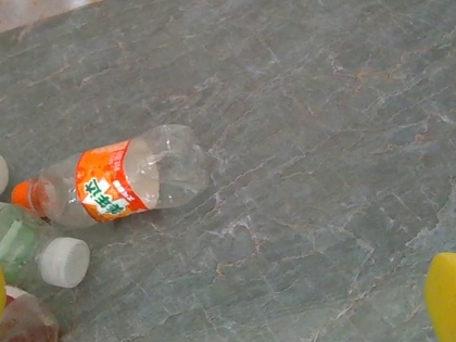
> To centre the orange-labelled bottle near <122, 179> in a zoomed-in view, which direction should the view window pan, right or left?
Left
> If the gripper's shell got scuffed by the orange-labelled bottle near <122, 179>, which side, right or left in the camera's view, would the scuff most likely be on?
Left
